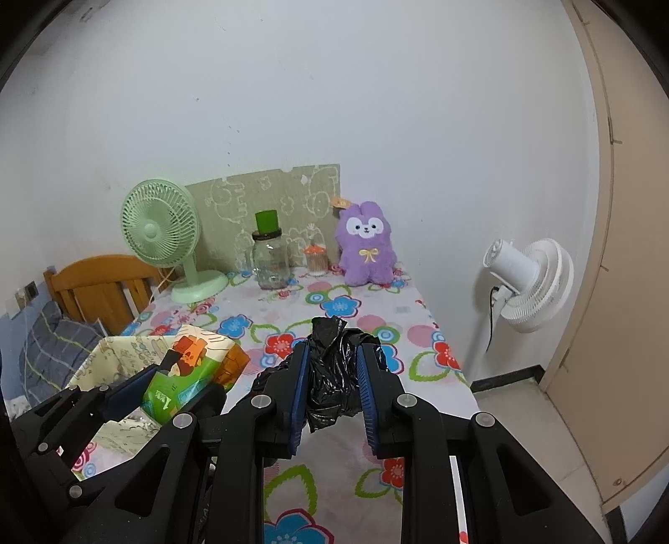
Suppose another picture is butted against this photo's right edge. Is the green desk fan at <159, 214> nearer that shared border than the opposite edge?
=> no
After spinning the image a full circle, would the green desk fan at <159, 214> lie right or left of centre?
=> left
In image pixels, stepping by dx = x of the white fan at <537, 274> minus x of the purple plush bunny moves you which way, left or right?
=> right
Someone directly behind the camera, looking where it looks, wants to face the white fan at <537, 274>. Should they turn left or right?
=> right
